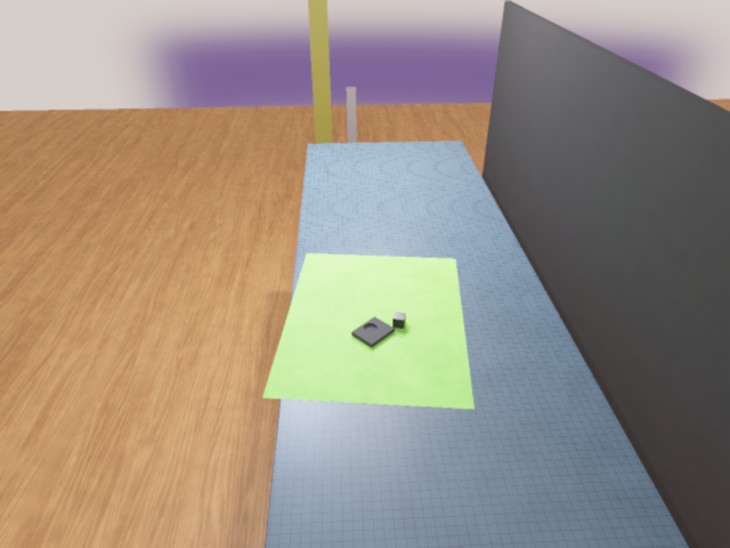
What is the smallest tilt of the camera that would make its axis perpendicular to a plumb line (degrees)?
34°.

